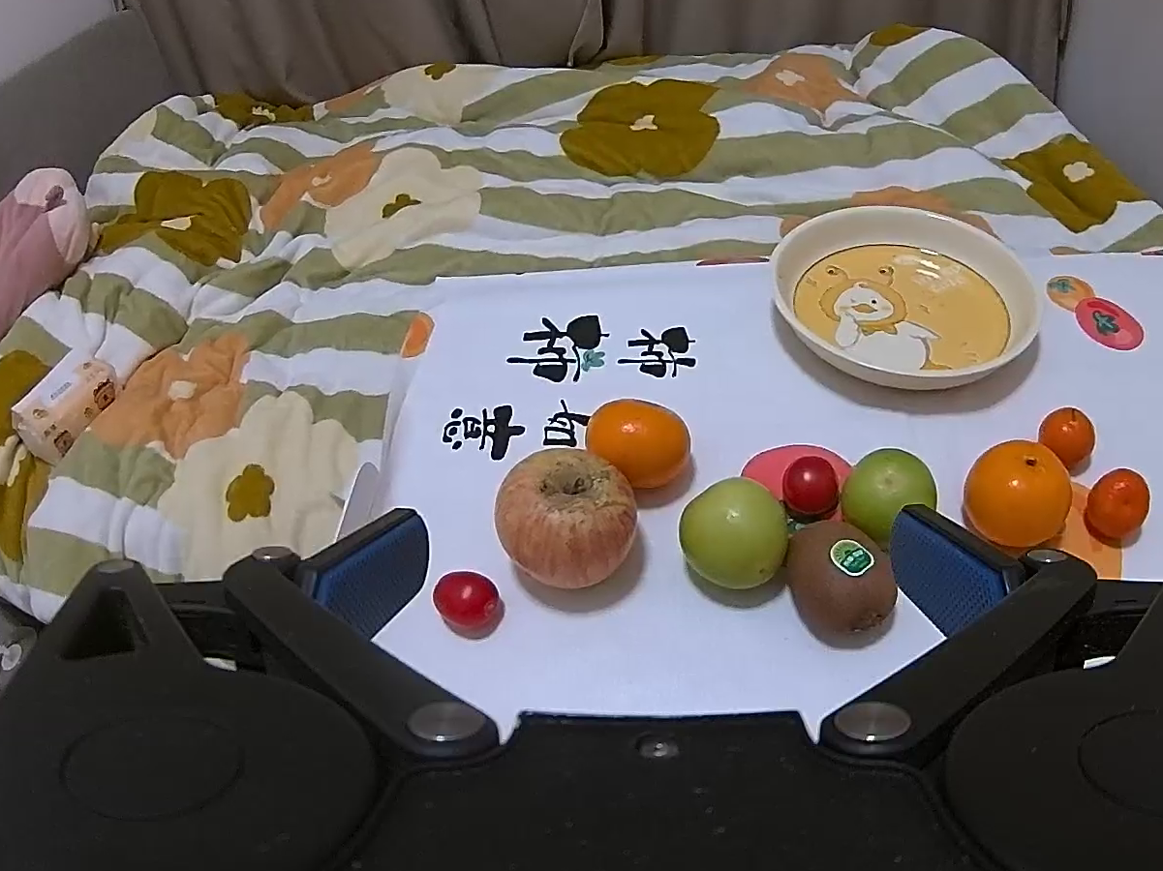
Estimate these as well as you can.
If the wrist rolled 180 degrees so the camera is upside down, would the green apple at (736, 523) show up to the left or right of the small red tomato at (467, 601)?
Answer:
Left
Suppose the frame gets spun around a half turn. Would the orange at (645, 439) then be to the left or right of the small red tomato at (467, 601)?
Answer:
Left
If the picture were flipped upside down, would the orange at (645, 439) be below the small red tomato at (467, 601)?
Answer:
Yes
